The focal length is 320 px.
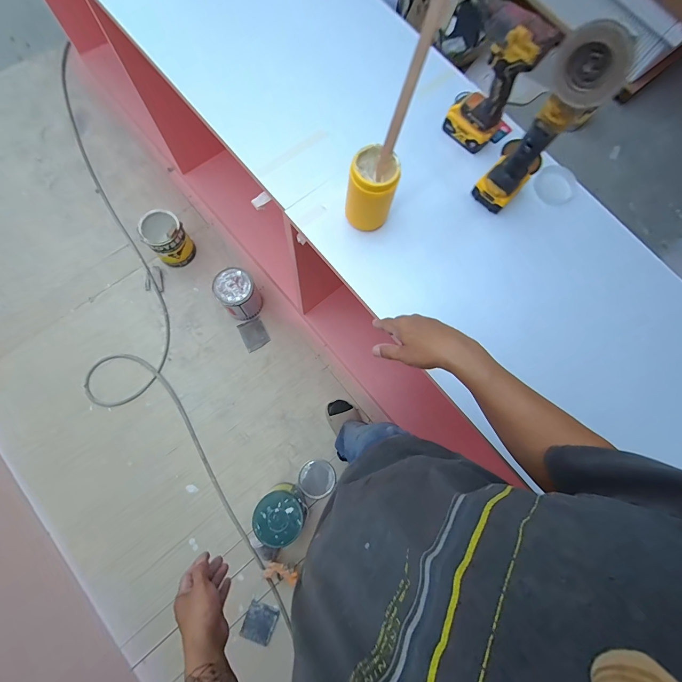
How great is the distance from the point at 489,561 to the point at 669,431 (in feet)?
3.412

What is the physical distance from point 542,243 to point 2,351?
6.533 feet

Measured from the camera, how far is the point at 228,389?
1.384 meters

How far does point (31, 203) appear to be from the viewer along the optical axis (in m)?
1.504

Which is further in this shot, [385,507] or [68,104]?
[68,104]

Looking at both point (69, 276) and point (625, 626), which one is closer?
point (625, 626)

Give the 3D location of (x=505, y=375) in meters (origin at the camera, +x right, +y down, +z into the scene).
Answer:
(0.216, 0.046, 0.425)

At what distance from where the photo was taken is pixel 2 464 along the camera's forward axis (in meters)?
1.254

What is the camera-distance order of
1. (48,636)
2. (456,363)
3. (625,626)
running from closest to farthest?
(625,626)
(456,363)
(48,636)

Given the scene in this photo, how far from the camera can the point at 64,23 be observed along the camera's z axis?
143.4cm

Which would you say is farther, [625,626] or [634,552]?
[634,552]

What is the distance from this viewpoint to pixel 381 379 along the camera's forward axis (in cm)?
134.2

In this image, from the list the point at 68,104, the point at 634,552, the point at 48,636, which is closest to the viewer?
the point at 634,552

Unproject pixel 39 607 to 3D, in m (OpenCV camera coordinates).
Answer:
(-0.996, 0.879, 1.073)

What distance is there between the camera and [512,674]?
0.165 meters

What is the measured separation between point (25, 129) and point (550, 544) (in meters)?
2.431

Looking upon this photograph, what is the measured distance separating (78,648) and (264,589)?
2.010ft

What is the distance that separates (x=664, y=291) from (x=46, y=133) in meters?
2.479

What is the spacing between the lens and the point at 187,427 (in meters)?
1.332

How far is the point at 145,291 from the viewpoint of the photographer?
56.77 inches

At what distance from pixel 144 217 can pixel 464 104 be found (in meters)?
1.202

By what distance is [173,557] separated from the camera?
4.005 ft

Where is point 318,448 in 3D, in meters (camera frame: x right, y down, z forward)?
(-0.094, 0.454, 1.371)
